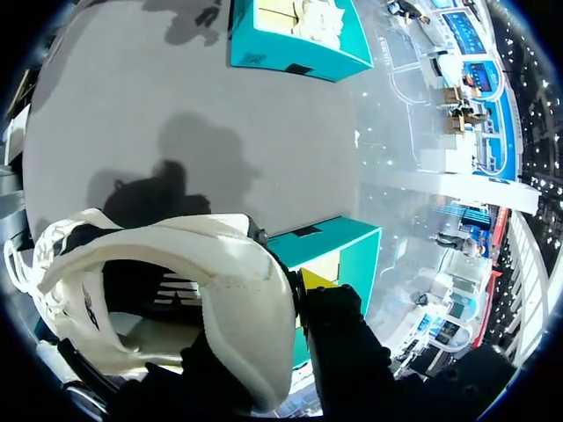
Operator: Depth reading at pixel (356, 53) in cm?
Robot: 33.3 centimeters
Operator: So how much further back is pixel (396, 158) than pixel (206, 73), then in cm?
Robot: 35.6 centimeters
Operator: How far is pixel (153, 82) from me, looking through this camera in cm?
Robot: 24.1 centimeters
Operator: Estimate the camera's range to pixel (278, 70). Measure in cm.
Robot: 36.2 centimeters
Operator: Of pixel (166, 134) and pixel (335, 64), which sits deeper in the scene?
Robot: pixel (335, 64)
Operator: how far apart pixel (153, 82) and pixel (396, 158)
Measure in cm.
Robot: 81.9 centimeters
